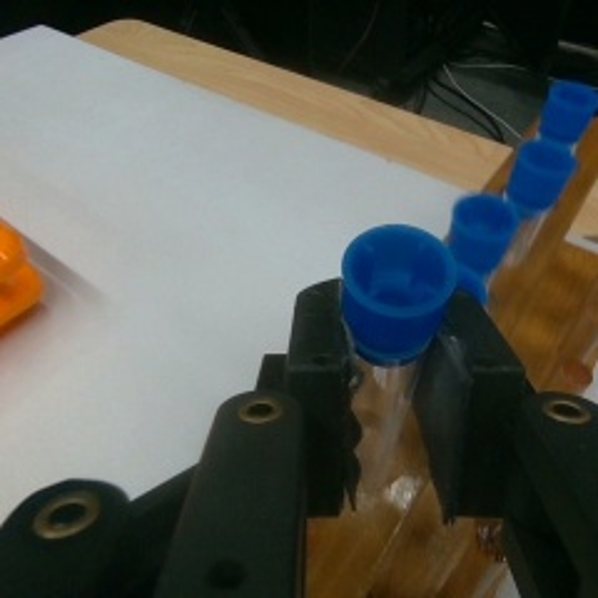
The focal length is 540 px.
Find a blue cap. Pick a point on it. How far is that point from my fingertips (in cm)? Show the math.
Where the fingertips would meet: at (370, 329), depth: about 11.2 cm
Blue cap: at (571, 103), depth: about 17.3 cm
Forward = object depth - fingertip depth = 17.3 - 11.2 = 6.1 cm
Right of the fingertips: about 6.9 cm
Down from the fingertips: about -6.9 cm
Straight-line distance = sqrt(forward^2 + right^2 + down^2) = sqrt(6.1^2 + 6.9^2 + (-6.9)^2) = 11.5 cm
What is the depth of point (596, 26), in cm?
183.3
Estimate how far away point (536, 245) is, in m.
0.186
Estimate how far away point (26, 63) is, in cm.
47.0
